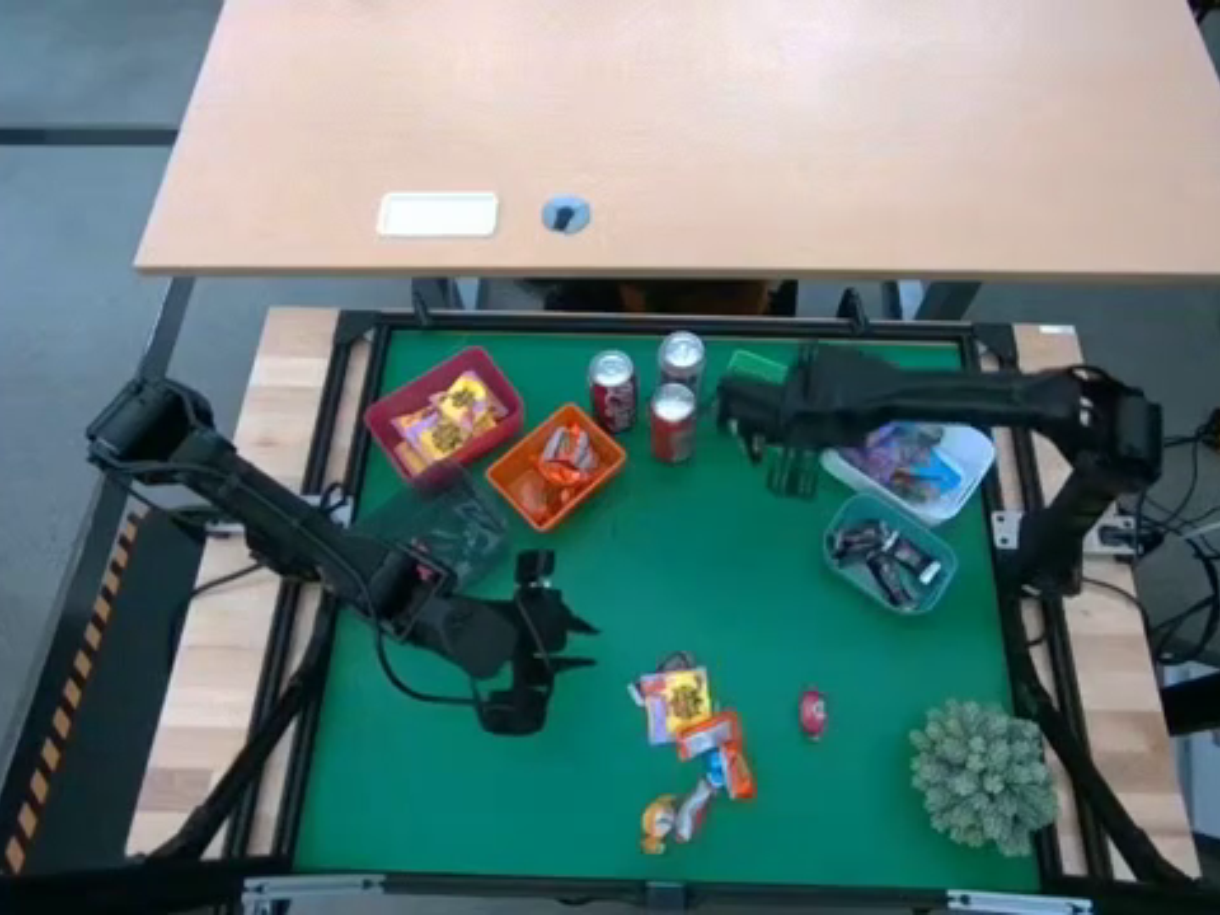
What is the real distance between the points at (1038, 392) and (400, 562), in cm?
57.5
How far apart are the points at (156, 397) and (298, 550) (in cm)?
18.1
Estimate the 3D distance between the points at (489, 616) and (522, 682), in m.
0.14
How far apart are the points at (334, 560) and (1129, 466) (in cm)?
69.1
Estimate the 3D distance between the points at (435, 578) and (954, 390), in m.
0.49
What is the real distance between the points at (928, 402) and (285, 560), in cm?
69.6
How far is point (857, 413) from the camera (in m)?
0.72
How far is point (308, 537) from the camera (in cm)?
70.7
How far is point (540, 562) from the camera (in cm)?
83.7
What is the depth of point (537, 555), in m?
0.84
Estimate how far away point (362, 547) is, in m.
0.72
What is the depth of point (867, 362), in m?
0.74
